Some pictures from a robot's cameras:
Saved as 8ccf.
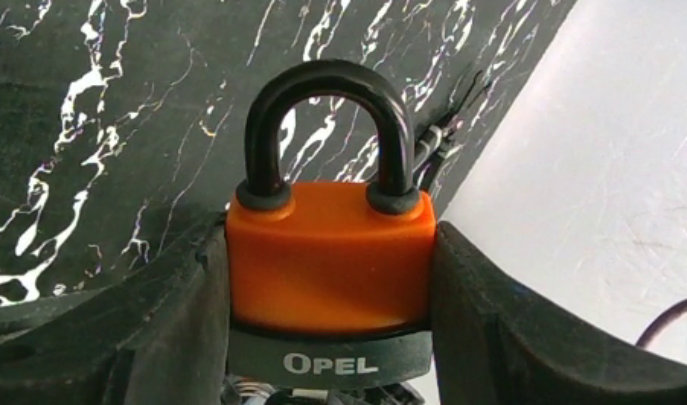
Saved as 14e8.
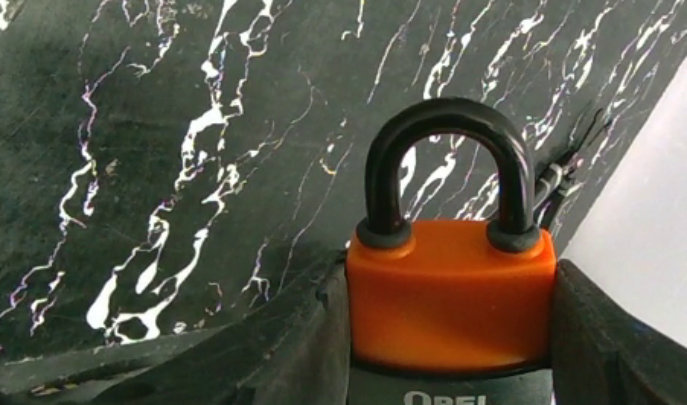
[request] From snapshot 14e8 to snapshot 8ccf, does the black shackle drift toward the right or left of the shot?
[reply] left
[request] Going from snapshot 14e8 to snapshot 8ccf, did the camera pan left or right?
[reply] right
